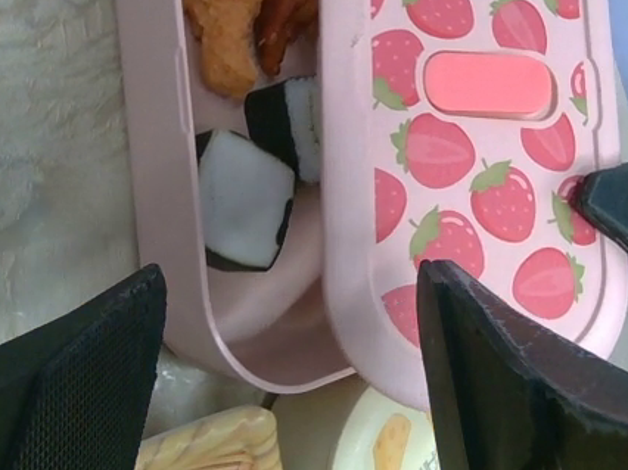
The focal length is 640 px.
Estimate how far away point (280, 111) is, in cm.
22.8
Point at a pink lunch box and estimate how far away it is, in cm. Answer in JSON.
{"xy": [457, 58], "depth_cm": 18.7}
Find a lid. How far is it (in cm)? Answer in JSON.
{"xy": [471, 123], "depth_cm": 18.7}
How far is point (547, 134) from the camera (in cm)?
19.6
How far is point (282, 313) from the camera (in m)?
0.249
